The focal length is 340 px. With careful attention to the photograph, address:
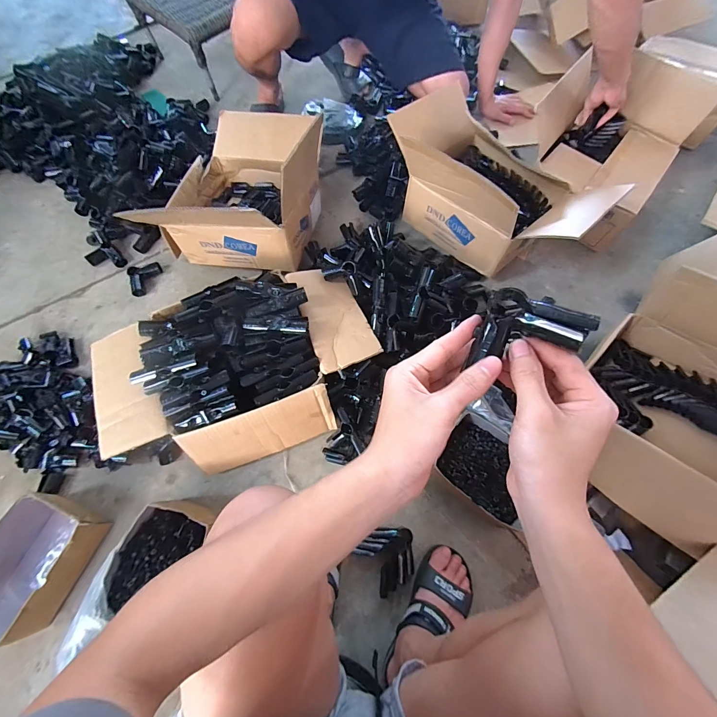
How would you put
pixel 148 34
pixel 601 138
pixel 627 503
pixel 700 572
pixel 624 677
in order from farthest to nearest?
pixel 148 34 > pixel 601 138 > pixel 627 503 > pixel 700 572 > pixel 624 677

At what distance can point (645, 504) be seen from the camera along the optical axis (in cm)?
61.7

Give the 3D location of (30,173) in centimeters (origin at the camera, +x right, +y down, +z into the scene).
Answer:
(-104.7, -59.1, 109.0)

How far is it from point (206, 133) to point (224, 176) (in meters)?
0.259

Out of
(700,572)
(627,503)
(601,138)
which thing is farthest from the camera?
(601,138)

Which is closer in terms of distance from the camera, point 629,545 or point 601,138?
point 629,545

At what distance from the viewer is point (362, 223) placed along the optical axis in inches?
39.78

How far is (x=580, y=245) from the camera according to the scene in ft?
3.224

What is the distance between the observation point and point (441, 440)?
0.246m

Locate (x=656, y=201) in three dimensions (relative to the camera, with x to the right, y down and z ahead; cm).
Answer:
(98.1, -51.7, 111.1)

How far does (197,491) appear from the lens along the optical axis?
741mm

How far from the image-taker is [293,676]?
12.53 inches

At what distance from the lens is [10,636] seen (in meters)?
0.570

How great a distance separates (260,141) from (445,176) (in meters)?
0.567

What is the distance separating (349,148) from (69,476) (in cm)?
120.8

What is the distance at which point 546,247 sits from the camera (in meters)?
1.016

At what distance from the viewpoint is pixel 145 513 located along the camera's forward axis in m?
0.641

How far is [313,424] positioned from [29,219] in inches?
43.43

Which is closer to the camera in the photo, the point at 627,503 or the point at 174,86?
the point at 627,503

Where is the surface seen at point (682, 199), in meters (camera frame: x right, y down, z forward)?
(1.039, -0.508, 1.082)

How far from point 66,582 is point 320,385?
60.7cm

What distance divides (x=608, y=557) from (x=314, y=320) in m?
0.615

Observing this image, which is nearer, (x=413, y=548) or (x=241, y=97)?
(x=413, y=548)
